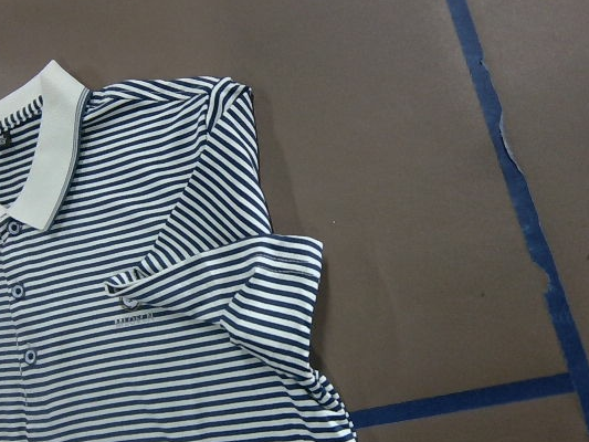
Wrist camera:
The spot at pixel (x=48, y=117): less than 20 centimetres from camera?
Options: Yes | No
No
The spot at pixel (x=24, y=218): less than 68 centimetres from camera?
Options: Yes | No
Yes
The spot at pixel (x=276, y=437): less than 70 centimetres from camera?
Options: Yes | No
Yes
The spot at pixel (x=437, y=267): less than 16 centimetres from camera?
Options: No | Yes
No
